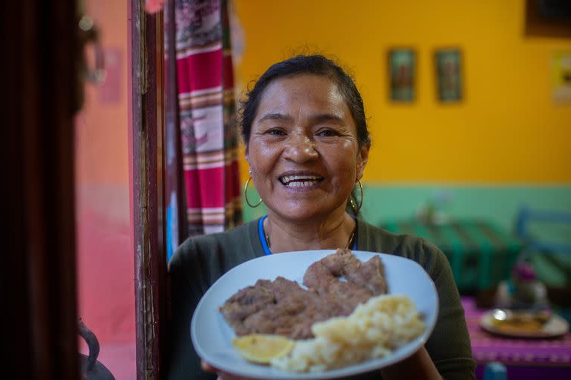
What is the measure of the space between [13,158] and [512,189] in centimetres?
548

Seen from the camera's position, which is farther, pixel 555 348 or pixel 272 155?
pixel 555 348

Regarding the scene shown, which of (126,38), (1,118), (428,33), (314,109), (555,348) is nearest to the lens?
(1,118)

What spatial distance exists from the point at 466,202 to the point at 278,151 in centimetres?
451

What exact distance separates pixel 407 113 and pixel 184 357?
455 cm

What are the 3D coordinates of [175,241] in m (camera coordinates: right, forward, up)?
(-0.44, 1.99, -0.21)

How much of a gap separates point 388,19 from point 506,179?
2.12 metres

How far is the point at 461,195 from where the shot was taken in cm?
533

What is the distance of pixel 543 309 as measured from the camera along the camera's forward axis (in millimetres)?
3028

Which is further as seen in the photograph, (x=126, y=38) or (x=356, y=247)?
(x=356, y=247)

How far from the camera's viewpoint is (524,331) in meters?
2.68

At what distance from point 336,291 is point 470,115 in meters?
4.78

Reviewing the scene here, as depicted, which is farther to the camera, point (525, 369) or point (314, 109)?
point (525, 369)

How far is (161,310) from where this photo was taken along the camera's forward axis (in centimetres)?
126

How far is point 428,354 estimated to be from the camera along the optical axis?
1.15 m

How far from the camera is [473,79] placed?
5.28 metres

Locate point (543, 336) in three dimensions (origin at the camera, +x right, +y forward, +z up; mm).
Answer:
(1356, 2614, -768)

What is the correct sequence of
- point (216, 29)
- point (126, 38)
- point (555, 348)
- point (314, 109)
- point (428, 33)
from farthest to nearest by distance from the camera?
point (428, 33) → point (555, 348) → point (216, 29) → point (314, 109) → point (126, 38)

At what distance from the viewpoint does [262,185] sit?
4.38 ft

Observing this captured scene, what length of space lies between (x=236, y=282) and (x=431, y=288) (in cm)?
42

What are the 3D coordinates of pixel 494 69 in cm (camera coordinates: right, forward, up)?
(221, 525, 127)

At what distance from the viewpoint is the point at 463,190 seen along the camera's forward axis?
210 inches

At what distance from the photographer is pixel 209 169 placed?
1.99 metres
